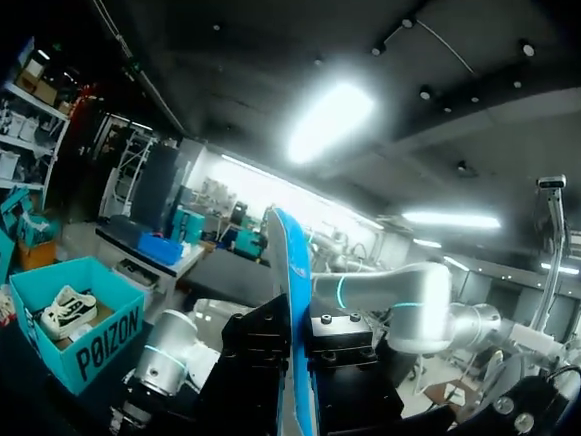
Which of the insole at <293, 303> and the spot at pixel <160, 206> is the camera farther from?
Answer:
spot at pixel <160, 206>
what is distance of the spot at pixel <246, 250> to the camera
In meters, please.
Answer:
2.72
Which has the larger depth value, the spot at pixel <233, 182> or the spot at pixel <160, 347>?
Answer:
spot at pixel <233, 182>
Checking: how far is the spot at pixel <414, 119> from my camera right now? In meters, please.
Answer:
1.77
